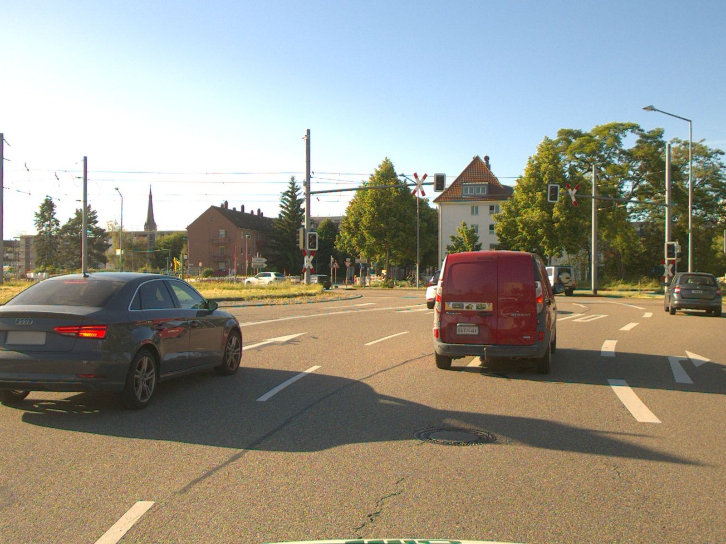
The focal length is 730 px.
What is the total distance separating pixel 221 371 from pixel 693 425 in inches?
232

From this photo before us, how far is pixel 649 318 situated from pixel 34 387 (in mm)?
19558

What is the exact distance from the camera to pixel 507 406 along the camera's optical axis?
8.30 metres

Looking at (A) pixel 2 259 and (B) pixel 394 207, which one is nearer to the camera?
(A) pixel 2 259

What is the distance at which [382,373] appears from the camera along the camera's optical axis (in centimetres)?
1069

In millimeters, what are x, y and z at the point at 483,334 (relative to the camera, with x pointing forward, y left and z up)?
(10395, -1707, -848)

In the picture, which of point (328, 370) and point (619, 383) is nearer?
point (619, 383)

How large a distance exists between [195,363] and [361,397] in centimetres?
209

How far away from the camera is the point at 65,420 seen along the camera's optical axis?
7301mm

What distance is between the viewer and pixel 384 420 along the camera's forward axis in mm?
7456

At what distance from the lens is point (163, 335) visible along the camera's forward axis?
26.9ft

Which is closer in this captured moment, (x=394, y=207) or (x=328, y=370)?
(x=328, y=370)

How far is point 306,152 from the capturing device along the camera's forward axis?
40.9 meters

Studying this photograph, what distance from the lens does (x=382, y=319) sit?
2053cm

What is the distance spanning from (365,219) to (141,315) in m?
63.1

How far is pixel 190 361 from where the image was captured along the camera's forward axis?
8.98 meters

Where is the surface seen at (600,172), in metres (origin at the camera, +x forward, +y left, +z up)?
(61.11, -19.81, 7.89)

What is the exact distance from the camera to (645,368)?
1153 centimetres

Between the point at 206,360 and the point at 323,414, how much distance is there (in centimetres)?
223

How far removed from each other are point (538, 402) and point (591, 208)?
177ft

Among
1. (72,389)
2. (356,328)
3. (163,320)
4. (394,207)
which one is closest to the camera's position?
(72,389)

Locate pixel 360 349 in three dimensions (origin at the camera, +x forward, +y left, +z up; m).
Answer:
(13.52, 0.04, -1.37)

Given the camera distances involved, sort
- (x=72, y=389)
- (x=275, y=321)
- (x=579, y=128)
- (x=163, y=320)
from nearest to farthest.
(x=72, y=389)
(x=163, y=320)
(x=275, y=321)
(x=579, y=128)
